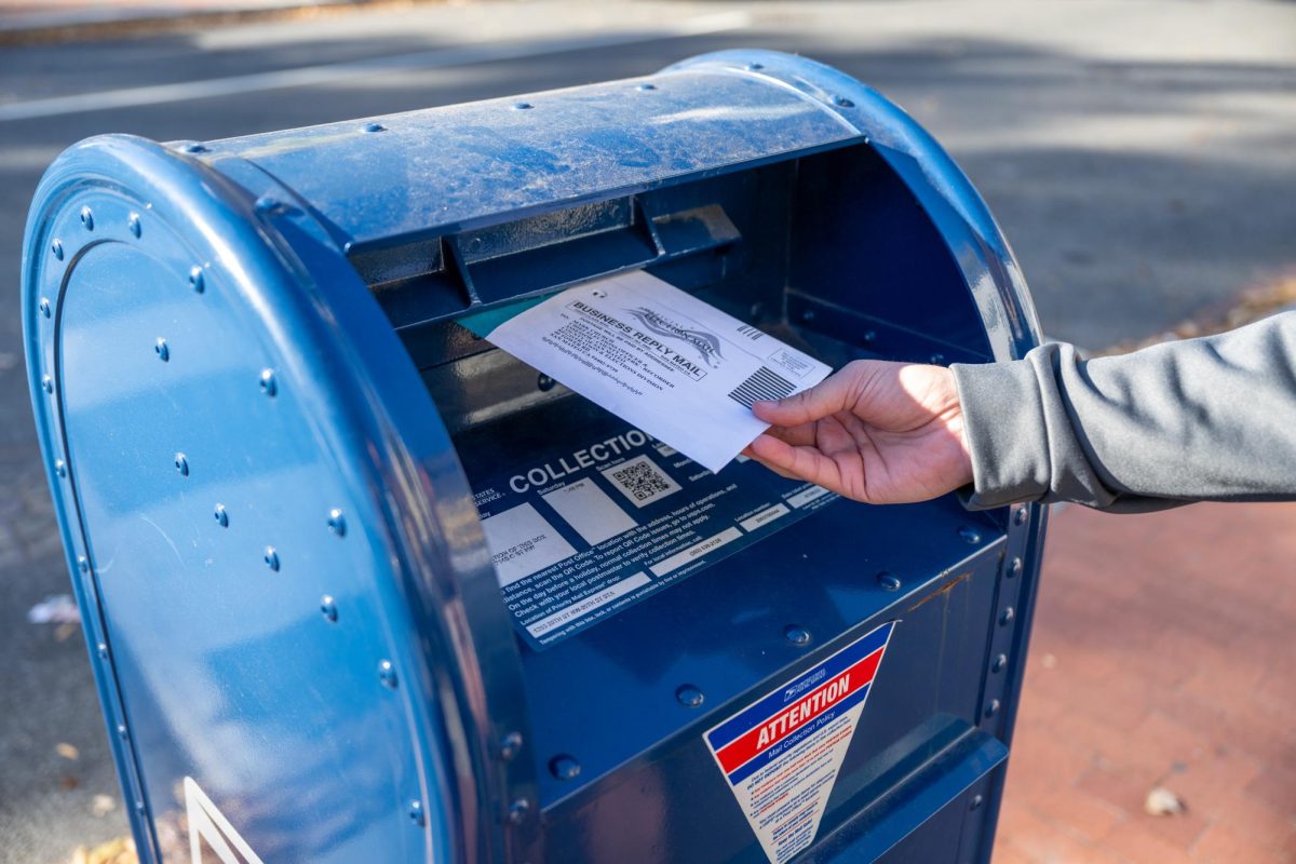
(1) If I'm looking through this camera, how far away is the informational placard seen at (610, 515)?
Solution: About 1106 mm.
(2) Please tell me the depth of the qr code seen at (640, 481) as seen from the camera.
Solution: Roughly 1140 mm from the viewpoint.
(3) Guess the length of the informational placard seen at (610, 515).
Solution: About 222 mm.
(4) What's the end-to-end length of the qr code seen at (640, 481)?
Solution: Somewhere around 50 mm.
